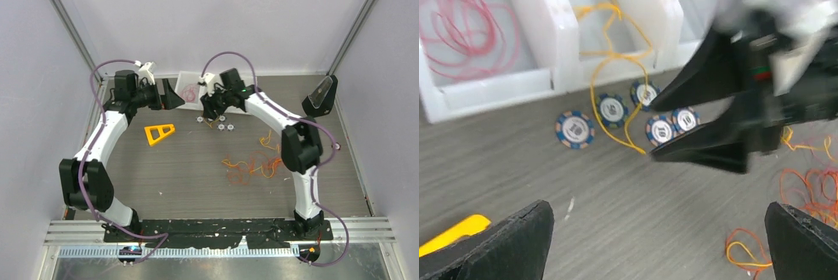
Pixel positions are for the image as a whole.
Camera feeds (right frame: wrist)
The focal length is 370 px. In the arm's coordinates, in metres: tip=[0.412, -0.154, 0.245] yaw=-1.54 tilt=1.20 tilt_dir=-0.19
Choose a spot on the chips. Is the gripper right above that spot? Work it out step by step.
Chips: at (575, 127)
Going straight down, the gripper lands at: (541, 240)
Error right in the picture ≈ 0.024 m
Error up in the picture ≈ 0.114 m
Picture right, in the arm's axes = (cos(yaw), sin(yaw)) = (cos(-1.54), sin(-1.54)) = (0.031, -1.000)
Picture up, in the arm's axes = (-sin(yaw), cos(yaw)) = (1.000, 0.031)
Move = error right × picture right + error up × picture up = 0.024 × (0.031, -1.000) + 0.114 × (1.000, 0.031) = (0.115, -0.020) m
Goal = tip + move = (0.412, -0.154) + (0.115, -0.020) = (0.527, -0.174) m
Distance to move = √(0.115² + (-0.020)²) = 0.117 m
Lined up (within 0.02 m)? 0.117 ≥ 0.02, so no
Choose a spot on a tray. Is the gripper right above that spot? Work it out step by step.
Tray: at (494, 93)
Going straight down, the gripper lands at: (541, 240)
Error right in the picture ≈ -0.059 m
Error up in the picture ≈ 0.117 m
Picture right, in the arm's axes = (cos(yaw), sin(yaw)) = (cos(-1.54), sin(-1.54)) = (0.031, -1.000)
Picture up, in the arm's axes = (-sin(yaw), cos(yaw)) = (1.000, 0.031)
Move = error right × picture right + error up × picture up = -0.059 × (0.031, -1.000) + 0.117 × (1.000, 0.031) = (0.115, 0.063) m
Goal = tip + move = (0.412, -0.154) + (0.115, 0.063) = (0.527, -0.091) m
Distance to move = √(0.115² + 0.063²) = 0.131 m
Lined up (within 0.02 m)? 0.131 ≥ 0.02, so no
